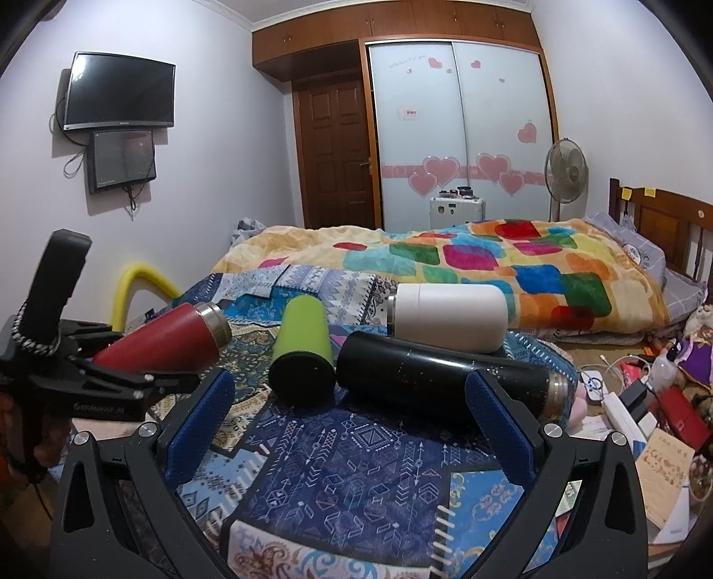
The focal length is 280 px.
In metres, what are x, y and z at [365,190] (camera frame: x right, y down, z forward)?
(0.169, -1.052, 2.633)

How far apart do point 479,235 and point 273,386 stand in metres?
0.93

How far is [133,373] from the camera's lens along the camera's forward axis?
13.5cm

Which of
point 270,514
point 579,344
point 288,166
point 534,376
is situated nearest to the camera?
point 270,514

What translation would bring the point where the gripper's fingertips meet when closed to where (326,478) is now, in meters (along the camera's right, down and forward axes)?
(-0.018, 0.102, 0.046)

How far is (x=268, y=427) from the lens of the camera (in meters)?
0.23

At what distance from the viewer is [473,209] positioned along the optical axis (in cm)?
157.8

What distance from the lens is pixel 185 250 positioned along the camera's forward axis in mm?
1435

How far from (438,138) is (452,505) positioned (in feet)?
7.20

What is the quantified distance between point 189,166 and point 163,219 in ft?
1.34

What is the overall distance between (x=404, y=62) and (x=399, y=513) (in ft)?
8.09

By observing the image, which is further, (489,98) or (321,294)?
(489,98)

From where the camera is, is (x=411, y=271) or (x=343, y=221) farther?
(x=343, y=221)

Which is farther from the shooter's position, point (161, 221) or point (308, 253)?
point (161, 221)

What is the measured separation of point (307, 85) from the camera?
7.539ft

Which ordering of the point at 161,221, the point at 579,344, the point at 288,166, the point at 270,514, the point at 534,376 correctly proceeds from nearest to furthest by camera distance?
the point at 270,514 < the point at 534,376 < the point at 579,344 < the point at 161,221 < the point at 288,166

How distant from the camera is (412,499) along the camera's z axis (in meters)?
0.15

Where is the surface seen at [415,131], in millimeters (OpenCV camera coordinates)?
(510, -1254, 1798)

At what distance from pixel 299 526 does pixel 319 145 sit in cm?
298.3

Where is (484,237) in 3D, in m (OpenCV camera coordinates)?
(0.478, -0.204, 0.874)

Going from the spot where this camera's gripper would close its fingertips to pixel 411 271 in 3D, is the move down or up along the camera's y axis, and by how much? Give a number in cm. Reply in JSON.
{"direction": "up", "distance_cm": 9.4}

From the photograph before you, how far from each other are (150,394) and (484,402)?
0.18 metres

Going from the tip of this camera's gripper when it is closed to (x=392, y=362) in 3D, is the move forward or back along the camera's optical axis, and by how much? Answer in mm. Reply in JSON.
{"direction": "forward", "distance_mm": 97}

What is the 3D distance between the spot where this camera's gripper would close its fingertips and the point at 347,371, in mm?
118

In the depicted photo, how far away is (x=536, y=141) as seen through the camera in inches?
59.70

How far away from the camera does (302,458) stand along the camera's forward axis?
0.19 m

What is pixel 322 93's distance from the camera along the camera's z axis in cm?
231.2
